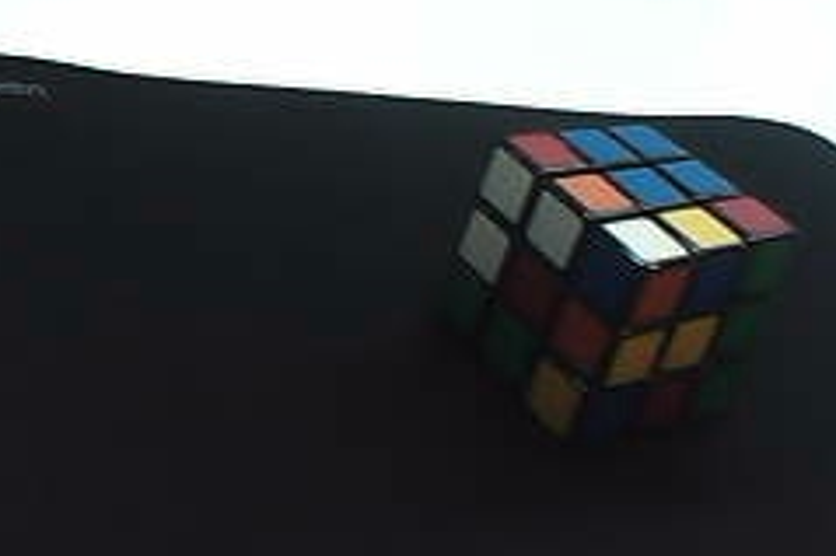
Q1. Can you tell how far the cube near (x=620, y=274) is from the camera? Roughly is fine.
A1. 38cm.

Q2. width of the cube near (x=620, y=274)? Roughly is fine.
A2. 8cm.

